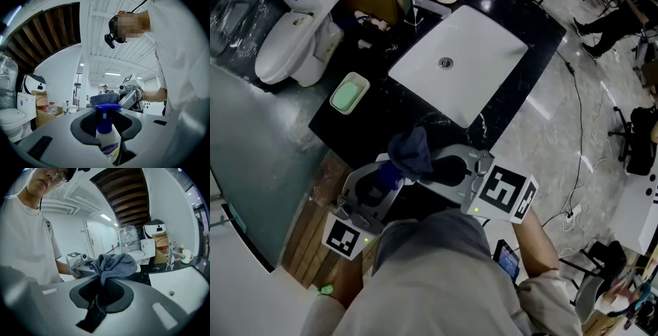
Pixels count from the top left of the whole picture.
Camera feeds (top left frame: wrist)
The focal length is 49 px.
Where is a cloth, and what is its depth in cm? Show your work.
Position in the image: (104, 98)
Opposite edges: (89, 101), (119, 97)
Size in the image = √((119 - 89)² + (101 - 97)²) = 30 px
Real size ≈ 7.2 cm
Depth = focal length × real size / size in the image = 49 × 7.2 / 30 = 11.8 cm
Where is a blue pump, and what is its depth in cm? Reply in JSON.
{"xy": [105, 113], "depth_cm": 8.5}
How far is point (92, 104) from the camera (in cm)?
10.8
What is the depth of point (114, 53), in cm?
208.4
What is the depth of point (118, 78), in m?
4.517
